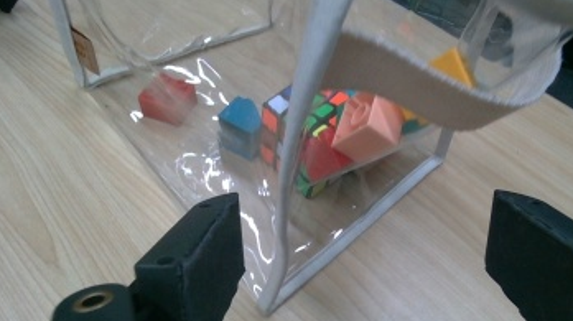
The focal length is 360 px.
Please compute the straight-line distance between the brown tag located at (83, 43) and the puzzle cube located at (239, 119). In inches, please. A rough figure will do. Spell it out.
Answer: five inches
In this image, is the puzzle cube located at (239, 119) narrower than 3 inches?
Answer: yep
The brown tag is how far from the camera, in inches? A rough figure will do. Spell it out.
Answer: ten inches
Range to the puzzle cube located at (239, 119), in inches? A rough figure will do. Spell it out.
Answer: ten inches
